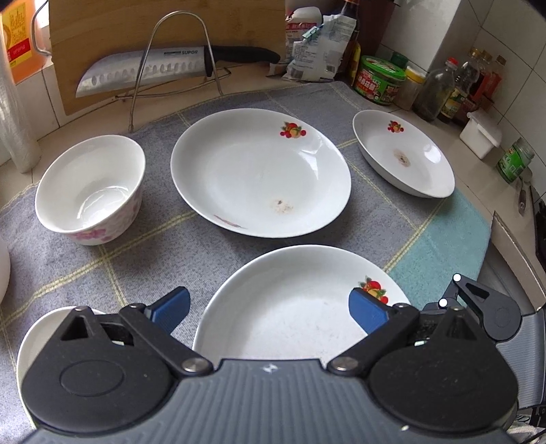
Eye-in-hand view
### If you stretched a string from the spot at pixel (307, 118) straight to the spot at pixel (133, 212), how long would it be? Give it in centimetres. Just the number.
28.0

### Report the depth value at the spot at pixel (213, 115). Give it in centimetres. Just the number.
26.9

### Less than 10 centimeters between the lens and the spot at pixel (378, 411)?
Yes.

### Given the spot at pixel (228, 194) and the spot at pixel (307, 118), return the one closer to the camera.
spot at pixel (228, 194)

### Depth-wise, the spot at pixel (357, 303) or the spot at pixel (133, 212): which comes first?
spot at pixel (357, 303)

### Let me know whether the spot at pixel (428, 290) is farther from the camera than 40 centimeters.
No.

### how far apart the spot at pixel (228, 194) and the spot at pixel (428, 290)
Give it in centimetres. Just the number.
23.9

